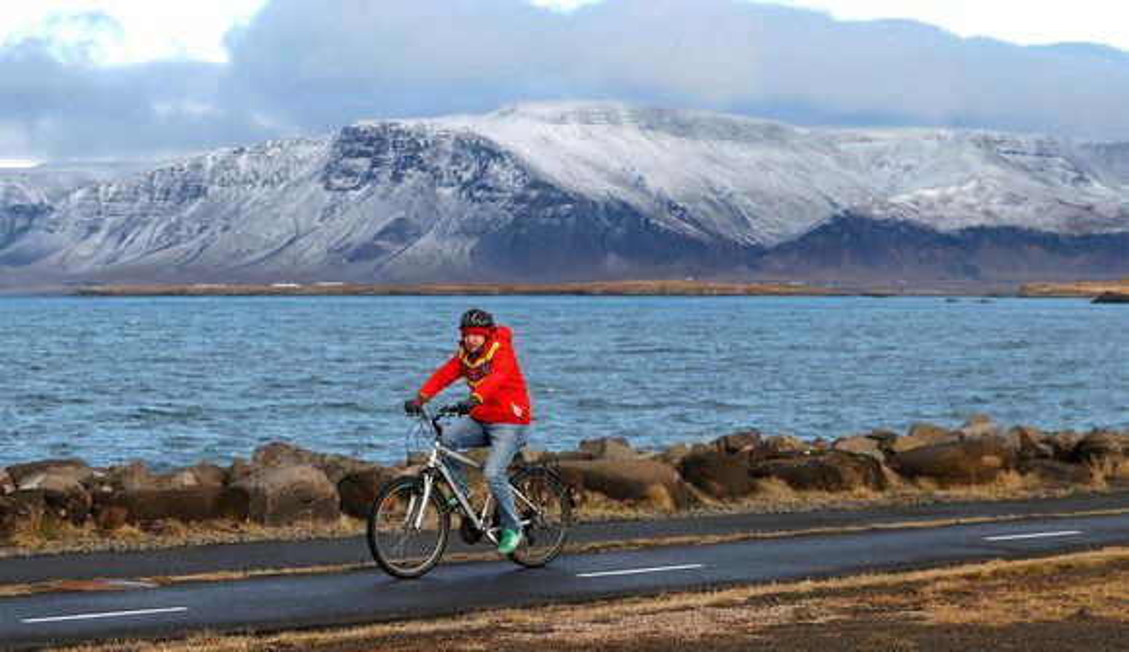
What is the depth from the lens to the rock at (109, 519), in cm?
1973.4
